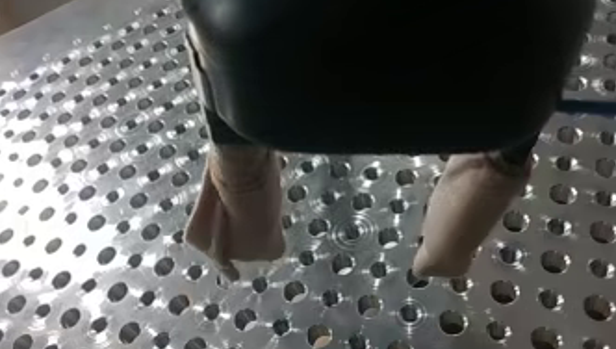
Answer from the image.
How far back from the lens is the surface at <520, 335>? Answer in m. Approximately 0.171 m.
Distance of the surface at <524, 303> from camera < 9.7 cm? No.
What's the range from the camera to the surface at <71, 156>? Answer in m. Approximately 0.279 m.
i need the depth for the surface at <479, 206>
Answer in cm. Approximately 13.1 cm.
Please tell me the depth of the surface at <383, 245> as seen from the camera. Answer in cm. Approximately 20.4 cm.
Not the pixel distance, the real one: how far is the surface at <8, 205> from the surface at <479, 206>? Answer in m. Approximately 0.226 m.
